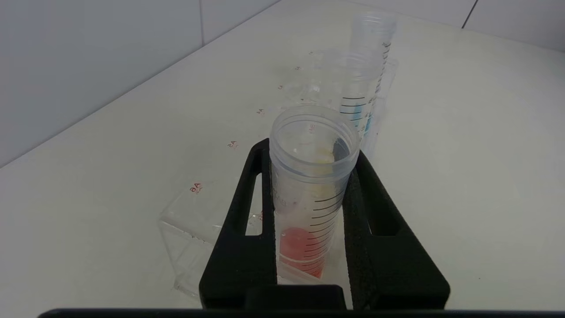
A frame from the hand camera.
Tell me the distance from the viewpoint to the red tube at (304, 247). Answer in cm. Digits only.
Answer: 12.6
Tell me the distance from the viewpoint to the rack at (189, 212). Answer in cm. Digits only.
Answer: 21.3
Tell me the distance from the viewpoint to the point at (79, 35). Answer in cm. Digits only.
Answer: 24.3
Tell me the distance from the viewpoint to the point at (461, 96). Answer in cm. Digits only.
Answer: 38.8
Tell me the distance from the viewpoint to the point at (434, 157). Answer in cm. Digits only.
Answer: 28.8
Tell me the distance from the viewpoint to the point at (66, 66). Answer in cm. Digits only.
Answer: 24.2
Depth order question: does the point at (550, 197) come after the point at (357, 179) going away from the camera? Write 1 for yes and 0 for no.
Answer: 1
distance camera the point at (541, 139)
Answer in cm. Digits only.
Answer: 33.4
